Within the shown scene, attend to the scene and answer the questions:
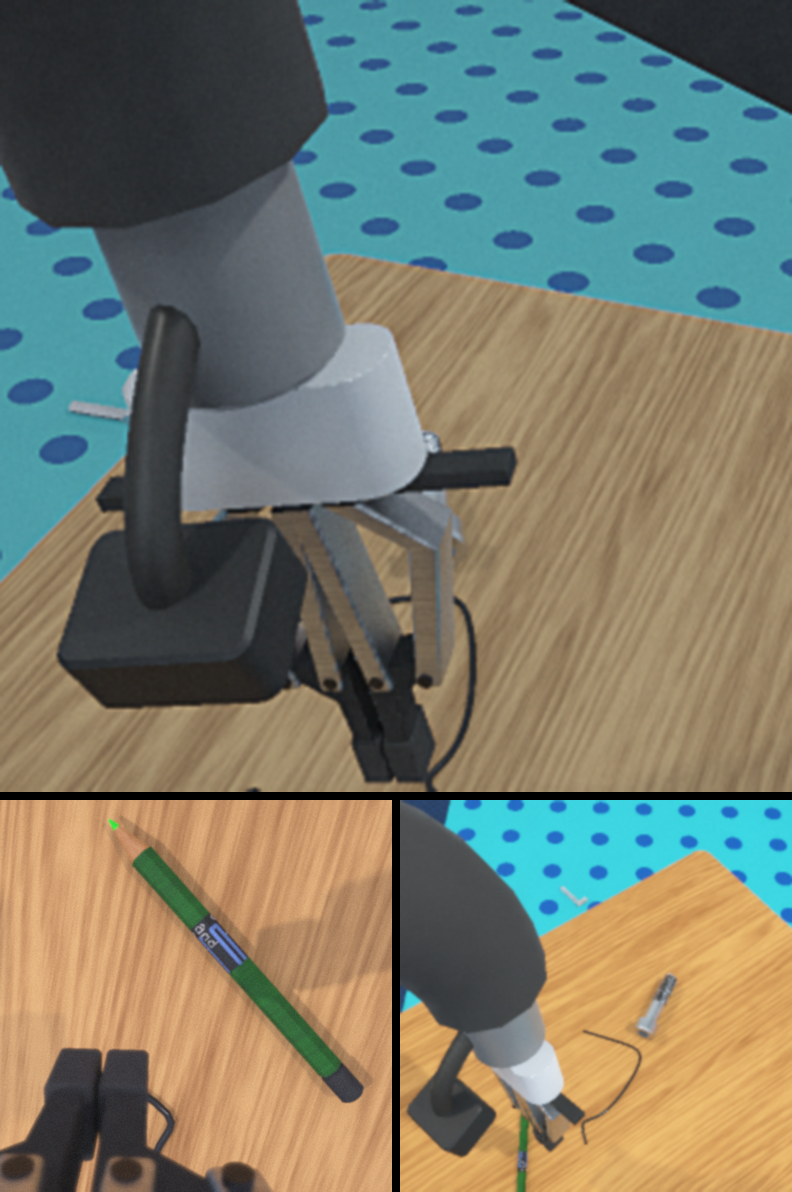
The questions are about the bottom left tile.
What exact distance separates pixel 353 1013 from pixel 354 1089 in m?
0.02

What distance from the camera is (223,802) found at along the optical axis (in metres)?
0.15

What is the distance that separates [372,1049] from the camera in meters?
0.17

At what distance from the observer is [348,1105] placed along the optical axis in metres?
0.17

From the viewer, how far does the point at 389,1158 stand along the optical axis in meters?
0.17

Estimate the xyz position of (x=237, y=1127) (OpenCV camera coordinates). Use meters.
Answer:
(0.015, 0.048, 0.180)

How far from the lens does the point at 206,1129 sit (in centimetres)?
18.2

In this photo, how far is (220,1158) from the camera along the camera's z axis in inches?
7.26

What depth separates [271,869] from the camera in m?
0.15

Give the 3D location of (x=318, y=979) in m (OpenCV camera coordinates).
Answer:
(0.039, -0.005, 0.161)

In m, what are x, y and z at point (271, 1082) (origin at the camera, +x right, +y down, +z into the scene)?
(0.026, 0.030, 0.173)

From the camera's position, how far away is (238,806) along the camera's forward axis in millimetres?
150

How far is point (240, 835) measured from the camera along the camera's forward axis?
153 millimetres
